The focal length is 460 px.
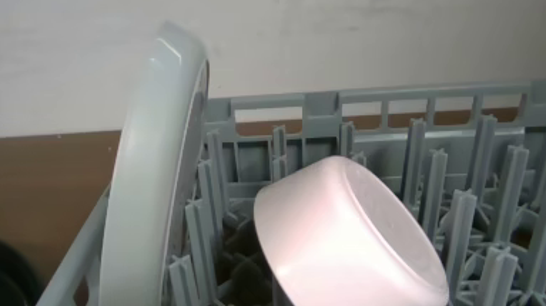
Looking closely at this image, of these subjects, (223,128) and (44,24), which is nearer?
(223,128)

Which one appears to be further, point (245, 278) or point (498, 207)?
point (498, 207)

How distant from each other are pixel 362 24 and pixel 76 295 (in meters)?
0.47

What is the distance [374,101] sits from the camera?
43.3cm

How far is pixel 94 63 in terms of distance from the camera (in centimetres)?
60.2

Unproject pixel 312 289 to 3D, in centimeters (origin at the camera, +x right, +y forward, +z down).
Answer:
(1.8, 21.3, 6.3)

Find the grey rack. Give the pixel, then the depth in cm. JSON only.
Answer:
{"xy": [519, 135], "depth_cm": 42.7}

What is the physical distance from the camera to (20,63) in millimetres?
599

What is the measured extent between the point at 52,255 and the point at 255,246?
0.19 m

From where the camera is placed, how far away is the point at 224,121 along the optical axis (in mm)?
435

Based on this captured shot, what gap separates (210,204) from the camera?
14.42 inches

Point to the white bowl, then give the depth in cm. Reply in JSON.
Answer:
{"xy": [349, 256], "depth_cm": 21.4}

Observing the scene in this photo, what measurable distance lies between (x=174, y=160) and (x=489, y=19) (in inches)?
20.42

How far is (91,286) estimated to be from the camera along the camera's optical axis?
0.26m

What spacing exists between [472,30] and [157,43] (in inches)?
19.39

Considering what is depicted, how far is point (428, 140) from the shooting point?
426mm

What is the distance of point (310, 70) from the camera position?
2.016 ft

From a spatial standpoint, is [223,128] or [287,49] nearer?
[223,128]

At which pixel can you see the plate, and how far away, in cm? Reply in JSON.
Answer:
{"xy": [151, 192], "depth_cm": 19.5}

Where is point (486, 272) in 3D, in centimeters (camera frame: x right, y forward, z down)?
(11.0, 24.7, 6.2)
